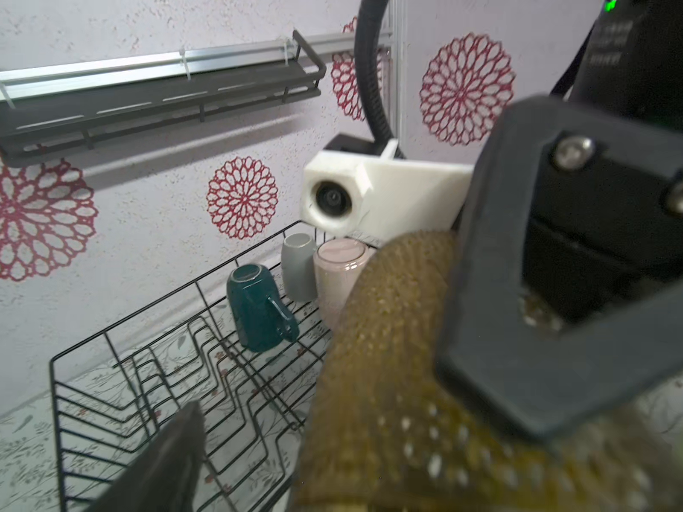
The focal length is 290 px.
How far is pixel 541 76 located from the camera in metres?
0.574

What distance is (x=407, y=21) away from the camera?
2.208ft

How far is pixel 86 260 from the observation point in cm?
42.4

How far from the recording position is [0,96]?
0.278m

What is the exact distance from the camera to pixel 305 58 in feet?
1.744

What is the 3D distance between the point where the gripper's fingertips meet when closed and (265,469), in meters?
0.297

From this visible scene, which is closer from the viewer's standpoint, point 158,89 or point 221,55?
point 158,89

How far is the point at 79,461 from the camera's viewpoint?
32.8 centimetres

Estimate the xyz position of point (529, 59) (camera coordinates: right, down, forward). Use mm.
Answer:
(342, -340, 573)

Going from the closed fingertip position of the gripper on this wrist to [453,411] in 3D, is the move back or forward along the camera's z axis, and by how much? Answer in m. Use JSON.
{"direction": "back", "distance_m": 0.037}

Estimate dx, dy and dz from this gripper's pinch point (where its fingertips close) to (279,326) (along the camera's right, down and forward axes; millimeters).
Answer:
(-83, 48, 320)

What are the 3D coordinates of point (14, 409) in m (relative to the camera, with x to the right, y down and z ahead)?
(-0.508, 0.225, 0.386)

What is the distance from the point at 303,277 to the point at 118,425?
0.330 meters

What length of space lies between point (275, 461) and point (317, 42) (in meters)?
0.651

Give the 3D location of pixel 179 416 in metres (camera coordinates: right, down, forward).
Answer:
(-0.049, 0.045, 0.081)

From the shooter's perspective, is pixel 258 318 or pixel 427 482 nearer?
pixel 427 482

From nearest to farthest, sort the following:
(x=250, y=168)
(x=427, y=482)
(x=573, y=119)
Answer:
1. (x=427, y=482)
2. (x=573, y=119)
3. (x=250, y=168)

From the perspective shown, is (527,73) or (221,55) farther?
(527,73)

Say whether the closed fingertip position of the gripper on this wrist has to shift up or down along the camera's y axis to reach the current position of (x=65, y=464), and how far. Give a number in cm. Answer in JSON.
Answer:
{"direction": "down", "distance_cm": 20.1}

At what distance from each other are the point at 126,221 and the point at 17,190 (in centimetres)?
13.7

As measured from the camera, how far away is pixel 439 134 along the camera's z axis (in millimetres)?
748

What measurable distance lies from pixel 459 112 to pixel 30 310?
90.0 centimetres

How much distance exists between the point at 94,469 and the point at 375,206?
1.515ft

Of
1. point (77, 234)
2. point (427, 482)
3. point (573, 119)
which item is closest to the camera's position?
point (427, 482)

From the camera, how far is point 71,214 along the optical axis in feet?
1.291

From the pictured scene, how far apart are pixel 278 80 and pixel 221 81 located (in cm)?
9.2

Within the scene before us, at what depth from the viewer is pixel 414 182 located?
11.6cm
